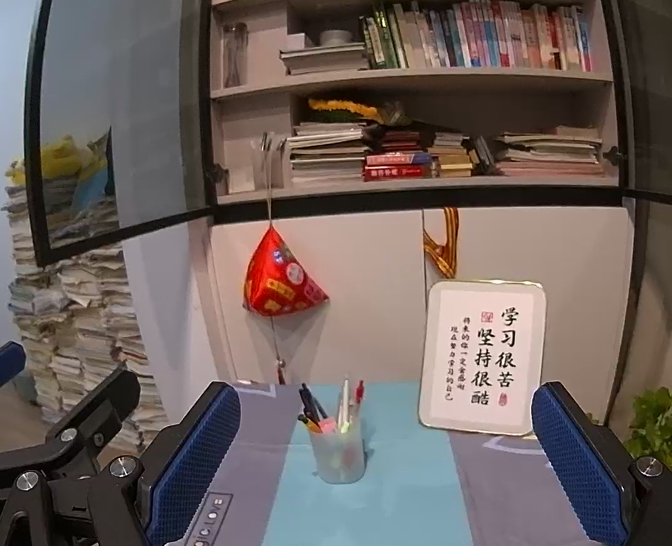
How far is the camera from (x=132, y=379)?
0.475 ft

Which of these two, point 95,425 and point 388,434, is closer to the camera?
point 95,425

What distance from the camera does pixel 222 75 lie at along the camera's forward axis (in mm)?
890

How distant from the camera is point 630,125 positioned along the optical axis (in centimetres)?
67.6

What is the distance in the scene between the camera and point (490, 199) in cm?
81.4

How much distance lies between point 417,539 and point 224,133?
0.97 metres

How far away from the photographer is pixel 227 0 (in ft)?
2.61

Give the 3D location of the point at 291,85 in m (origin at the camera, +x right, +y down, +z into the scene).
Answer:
(-0.117, -0.446, 0.847)

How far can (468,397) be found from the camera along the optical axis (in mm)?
556

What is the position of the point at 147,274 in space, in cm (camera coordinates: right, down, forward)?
(-49.2, 0.2, 92.4)

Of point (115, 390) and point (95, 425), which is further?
point (115, 390)

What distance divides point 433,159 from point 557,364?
2.007ft

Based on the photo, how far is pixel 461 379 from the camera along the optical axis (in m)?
0.57

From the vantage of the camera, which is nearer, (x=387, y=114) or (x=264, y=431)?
(x=264, y=431)

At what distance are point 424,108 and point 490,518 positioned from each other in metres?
1.00

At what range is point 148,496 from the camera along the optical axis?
0.225ft

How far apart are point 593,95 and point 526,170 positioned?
314 mm

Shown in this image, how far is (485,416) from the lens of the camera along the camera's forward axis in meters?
0.54

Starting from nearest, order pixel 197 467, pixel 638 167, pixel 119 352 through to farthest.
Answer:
pixel 197 467 < pixel 638 167 < pixel 119 352

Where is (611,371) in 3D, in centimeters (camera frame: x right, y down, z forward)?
(74.9, 27.6, 84.6)

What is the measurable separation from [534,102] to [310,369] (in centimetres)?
99.0

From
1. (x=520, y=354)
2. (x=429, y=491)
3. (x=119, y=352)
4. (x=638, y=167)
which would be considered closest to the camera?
(x=429, y=491)

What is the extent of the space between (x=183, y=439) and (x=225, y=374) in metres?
0.98
